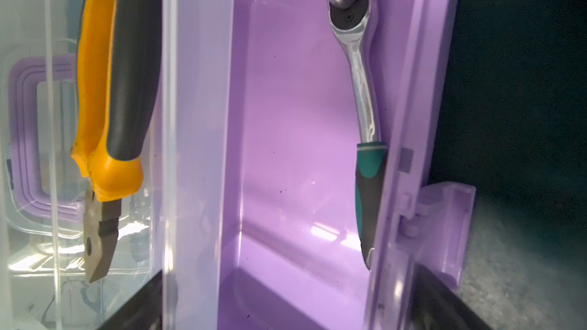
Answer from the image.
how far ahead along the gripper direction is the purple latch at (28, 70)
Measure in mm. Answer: 99
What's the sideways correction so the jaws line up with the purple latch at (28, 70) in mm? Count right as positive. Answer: -159
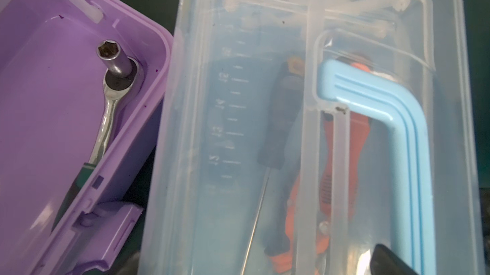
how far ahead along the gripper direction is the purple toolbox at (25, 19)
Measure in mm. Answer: 152
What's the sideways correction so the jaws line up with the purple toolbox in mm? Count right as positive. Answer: -201
